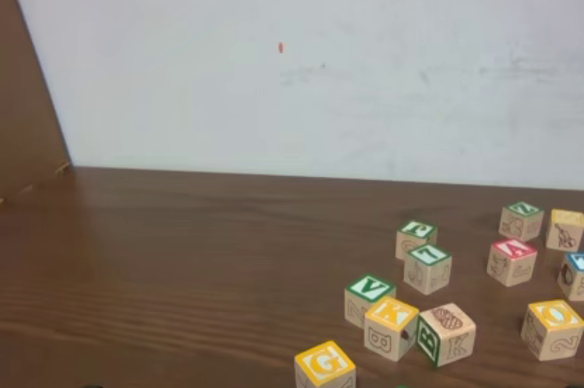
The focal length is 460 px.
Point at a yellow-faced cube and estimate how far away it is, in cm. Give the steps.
Location: (555, 325)
Endpoints: (549, 301), (557, 358)
Span in pixels = sqrt((557 - 549)^2 + (358 - 301)^2) = 58 px
Physical span ≈ 4.1 cm
Depth = focal length * physical span / span in pixels = 460 * 4.1 / 58 = 32.5 cm
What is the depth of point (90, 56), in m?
0.617
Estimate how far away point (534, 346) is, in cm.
33.3
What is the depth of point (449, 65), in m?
0.536
